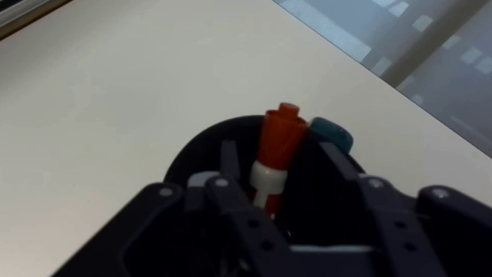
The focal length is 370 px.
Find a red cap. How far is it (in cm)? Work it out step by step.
Location: (284, 125)
Edge pixels: (270, 167), (291, 104)
Span in the image = sqrt((291 - 270)^2 + (167 - 104)^2) = 66 px
Physical span ≈ 3.0 cm
Depth = focal length * physical span / span in the image = 370 * 3.0 / 66 = 16.8 cm
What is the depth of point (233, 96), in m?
0.298
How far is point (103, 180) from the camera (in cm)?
24.5
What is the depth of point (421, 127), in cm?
32.1
